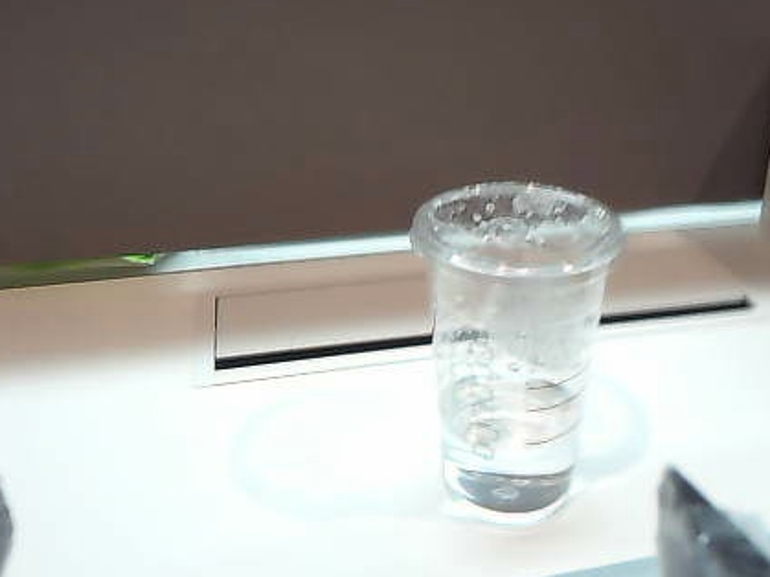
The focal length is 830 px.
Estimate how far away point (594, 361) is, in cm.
53.2
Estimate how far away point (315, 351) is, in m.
0.542
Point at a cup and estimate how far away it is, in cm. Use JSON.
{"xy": [517, 252], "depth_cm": 35.9}
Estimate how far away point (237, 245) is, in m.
0.636
